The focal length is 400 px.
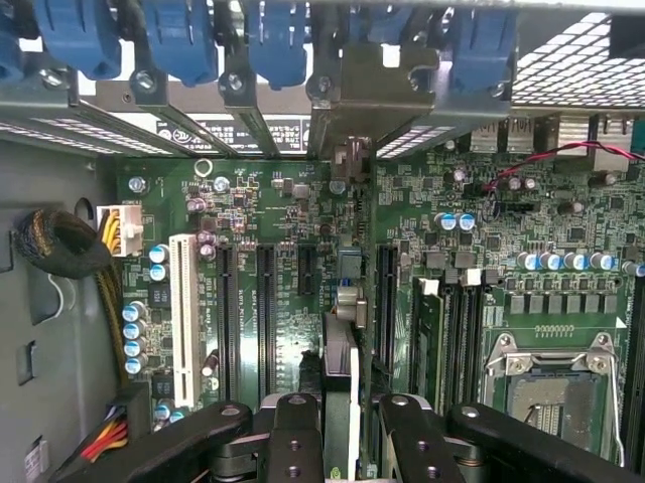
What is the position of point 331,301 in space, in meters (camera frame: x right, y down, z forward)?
(0.005, 0.029, 0.209)

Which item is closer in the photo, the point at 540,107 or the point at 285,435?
the point at 285,435

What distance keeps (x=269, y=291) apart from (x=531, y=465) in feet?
0.474

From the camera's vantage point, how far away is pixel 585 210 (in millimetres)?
209

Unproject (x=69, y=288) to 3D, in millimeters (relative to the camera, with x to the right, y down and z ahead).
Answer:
(-104, 17, 161)

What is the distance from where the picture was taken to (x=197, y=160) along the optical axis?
19.8cm

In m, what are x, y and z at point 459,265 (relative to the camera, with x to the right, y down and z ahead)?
(0.072, 0.010, 0.207)

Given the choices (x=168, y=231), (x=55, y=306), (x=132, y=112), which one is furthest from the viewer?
(x=168, y=231)

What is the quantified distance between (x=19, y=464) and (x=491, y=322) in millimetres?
216

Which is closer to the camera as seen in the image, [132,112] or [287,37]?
[287,37]

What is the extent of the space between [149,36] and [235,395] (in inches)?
7.12

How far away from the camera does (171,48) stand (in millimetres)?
77

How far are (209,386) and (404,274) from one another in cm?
11.9

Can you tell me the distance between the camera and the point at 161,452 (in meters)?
0.081

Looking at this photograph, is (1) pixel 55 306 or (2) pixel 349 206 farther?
(2) pixel 349 206

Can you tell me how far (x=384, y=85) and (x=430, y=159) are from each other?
118mm

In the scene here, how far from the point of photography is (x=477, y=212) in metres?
0.207

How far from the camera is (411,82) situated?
92 mm

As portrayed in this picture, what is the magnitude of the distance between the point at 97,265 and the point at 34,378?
49mm

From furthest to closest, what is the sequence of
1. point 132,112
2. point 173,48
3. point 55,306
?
point 55,306 → point 132,112 → point 173,48

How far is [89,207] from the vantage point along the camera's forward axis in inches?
7.38

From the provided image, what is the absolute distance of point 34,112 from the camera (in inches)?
3.70

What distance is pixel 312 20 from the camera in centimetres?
8.1
